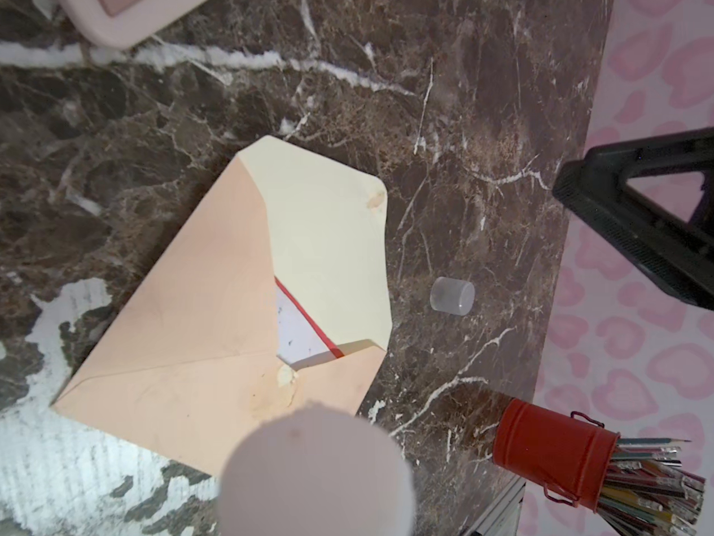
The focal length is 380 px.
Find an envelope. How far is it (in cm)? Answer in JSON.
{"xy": [184, 377], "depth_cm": 16.1}
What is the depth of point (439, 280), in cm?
30.2
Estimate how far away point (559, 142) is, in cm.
44.0
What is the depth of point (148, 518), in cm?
16.7
